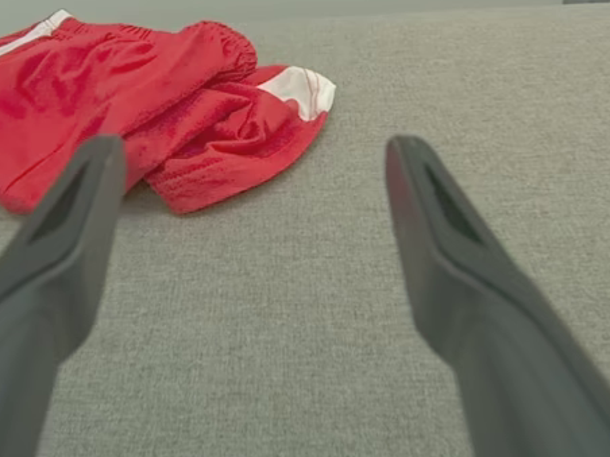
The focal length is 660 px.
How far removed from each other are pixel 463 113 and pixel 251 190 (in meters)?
0.129

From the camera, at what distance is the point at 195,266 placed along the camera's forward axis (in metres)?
0.289

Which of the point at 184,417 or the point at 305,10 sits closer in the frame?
the point at 184,417

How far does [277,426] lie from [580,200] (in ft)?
0.559

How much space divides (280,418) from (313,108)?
7.01 inches

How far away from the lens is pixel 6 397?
6.7cm

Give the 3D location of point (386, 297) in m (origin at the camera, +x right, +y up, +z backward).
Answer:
(0.031, -0.026, -0.273)

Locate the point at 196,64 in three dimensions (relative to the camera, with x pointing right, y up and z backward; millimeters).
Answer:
(-56, 85, -333)

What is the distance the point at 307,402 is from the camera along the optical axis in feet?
0.799

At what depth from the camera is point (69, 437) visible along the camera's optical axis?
0.773ft

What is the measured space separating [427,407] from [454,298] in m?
0.164

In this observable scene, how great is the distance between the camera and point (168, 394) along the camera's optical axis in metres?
0.247

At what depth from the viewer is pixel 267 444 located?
0.768 feet

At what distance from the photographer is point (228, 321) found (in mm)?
267

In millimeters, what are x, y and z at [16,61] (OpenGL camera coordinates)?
(-166, 95, -357)

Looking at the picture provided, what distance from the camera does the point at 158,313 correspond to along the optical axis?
27.1cm

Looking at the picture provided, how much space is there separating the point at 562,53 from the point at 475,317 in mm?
389

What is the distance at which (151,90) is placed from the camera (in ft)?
1.000

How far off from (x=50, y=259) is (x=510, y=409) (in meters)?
0.053
